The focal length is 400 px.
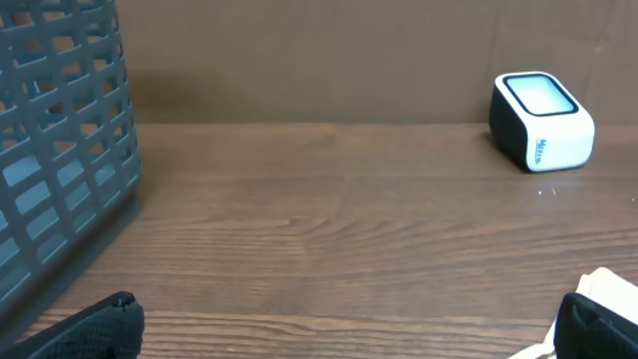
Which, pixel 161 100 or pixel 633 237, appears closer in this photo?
pixel 633 237

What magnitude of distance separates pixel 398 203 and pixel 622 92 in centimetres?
41.1

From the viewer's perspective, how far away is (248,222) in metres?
0.408

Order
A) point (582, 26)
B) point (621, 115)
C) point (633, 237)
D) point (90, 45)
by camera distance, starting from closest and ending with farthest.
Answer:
point (90, 45), point (633, 237), point (582, 26), point (621, 115)

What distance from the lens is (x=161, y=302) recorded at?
0.323m

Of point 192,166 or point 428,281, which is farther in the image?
point 192,166

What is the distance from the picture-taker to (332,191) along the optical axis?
1.482ft

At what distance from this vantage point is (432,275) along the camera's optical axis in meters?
0.327

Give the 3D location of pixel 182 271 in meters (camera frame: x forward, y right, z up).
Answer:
(0.352, -0.118, -0.080)

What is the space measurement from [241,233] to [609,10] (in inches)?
21.71

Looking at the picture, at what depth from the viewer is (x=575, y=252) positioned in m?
0.339

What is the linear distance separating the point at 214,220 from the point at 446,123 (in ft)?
1.252

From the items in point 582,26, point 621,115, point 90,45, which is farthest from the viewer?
point 621,115

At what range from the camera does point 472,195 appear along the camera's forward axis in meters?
0.426

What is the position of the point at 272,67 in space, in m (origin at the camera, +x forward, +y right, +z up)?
(0.602, -0.070, 0.170)

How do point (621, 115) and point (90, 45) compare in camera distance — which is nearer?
point (90, 45)

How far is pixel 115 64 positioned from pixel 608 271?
1.511ft

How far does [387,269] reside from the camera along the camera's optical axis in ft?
1.108

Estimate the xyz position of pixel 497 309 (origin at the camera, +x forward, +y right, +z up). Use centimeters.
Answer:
(29.3, 13.7, -10.0)

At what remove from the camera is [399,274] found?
33.1 cm

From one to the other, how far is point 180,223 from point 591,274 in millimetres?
383

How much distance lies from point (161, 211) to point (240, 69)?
10.74 inches

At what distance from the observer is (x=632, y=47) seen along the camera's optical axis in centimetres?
51.4
